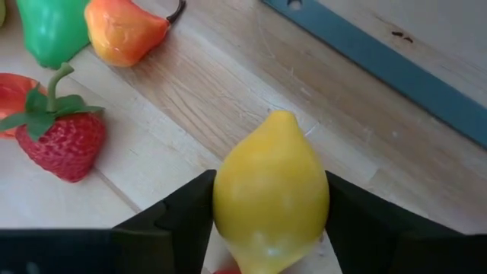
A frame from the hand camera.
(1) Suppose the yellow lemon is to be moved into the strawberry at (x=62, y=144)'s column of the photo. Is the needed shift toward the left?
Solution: yes
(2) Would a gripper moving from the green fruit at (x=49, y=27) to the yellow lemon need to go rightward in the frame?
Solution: yes
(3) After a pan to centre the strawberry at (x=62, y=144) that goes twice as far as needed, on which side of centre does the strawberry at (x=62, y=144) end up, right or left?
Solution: right
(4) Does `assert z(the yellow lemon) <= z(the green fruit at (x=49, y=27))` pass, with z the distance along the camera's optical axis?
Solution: yes
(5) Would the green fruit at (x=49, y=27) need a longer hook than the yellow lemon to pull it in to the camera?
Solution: yes
